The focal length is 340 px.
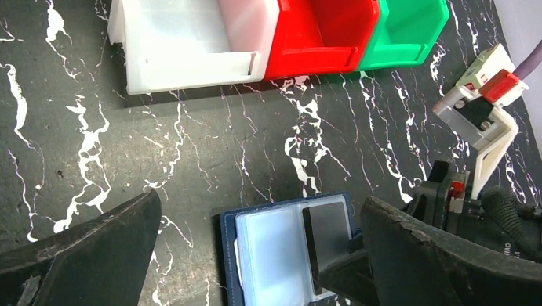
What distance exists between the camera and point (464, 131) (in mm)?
218

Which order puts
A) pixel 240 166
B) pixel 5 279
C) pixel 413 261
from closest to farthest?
pixel 5 279, pixel 413 261, pixel 240 166

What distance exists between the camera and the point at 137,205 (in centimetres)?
12.5

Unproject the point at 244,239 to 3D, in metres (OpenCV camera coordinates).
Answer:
(-0.023, 0.076, 0.295)

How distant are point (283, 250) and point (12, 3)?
298 mm

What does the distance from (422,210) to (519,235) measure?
5.8 centimetres

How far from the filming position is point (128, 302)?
0.377 ft

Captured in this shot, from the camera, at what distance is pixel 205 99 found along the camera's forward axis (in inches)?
12.38

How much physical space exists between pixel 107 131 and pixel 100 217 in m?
0.179

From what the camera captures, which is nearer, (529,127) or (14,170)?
(14,170)

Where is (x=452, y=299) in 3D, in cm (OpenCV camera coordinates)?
(4.2, 3.4, 7.8)

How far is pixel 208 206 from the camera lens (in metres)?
0.299

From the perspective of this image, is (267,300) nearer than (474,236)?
No

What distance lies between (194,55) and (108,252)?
19.6 cm

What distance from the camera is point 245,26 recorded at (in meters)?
0.302

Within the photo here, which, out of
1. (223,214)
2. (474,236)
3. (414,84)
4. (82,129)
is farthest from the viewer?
(414,84)

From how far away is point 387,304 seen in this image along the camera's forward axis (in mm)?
117

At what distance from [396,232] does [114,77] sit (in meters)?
0.254

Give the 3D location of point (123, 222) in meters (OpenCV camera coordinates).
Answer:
(-0.049, 0.023, 0.111)

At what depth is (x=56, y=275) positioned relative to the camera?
7.4cm

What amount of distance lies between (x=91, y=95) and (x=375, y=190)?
313 mm

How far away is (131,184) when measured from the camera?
270 millimetres
